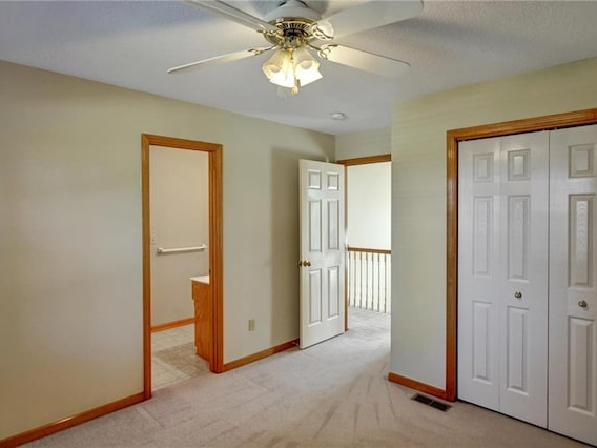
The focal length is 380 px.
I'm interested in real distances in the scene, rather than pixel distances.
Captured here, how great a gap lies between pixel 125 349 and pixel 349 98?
8.64ft

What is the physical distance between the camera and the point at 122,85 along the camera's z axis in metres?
2.83

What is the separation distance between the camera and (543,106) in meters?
2.53

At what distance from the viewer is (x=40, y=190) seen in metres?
2.50

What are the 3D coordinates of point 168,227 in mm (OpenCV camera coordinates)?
(-1703, 48, 5033)

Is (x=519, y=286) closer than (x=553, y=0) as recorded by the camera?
No

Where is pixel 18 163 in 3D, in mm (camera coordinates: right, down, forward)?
(-1758, -379, 2412)

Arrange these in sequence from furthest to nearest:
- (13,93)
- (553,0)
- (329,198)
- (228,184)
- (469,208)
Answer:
(329,198), (228,184), (469,208), (13,93), (553,0)

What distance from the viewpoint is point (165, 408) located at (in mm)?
2871

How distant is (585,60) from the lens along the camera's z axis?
7.73 feet

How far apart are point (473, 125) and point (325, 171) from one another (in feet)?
5.73

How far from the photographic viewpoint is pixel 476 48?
2192mm

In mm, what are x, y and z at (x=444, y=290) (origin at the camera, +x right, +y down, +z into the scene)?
(1145, 525, 3003)

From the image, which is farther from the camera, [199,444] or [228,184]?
[228,184]

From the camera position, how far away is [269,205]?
12.9ft

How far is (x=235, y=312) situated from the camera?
12.0 feet

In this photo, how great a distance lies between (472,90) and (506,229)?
3.46 feet

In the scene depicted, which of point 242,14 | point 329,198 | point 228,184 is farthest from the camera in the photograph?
point 329,198

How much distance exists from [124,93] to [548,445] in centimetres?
376

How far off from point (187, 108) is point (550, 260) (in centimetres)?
298

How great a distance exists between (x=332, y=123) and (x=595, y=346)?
2865 millimetres

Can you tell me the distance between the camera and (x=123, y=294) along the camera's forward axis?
2.89 meters
